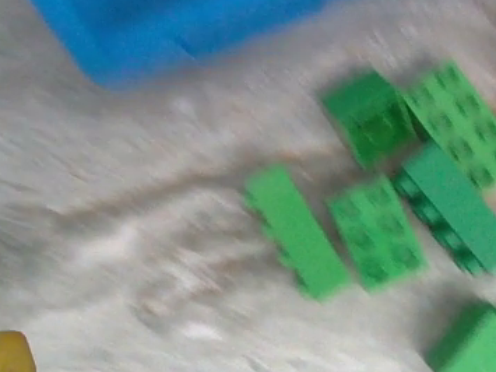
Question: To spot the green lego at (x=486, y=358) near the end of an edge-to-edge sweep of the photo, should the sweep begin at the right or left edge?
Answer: Left

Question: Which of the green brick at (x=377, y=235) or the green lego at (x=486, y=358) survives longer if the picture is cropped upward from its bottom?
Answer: The green brick

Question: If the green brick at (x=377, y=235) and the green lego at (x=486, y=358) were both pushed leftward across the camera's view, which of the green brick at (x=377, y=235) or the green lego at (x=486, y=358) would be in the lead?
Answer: The green brick

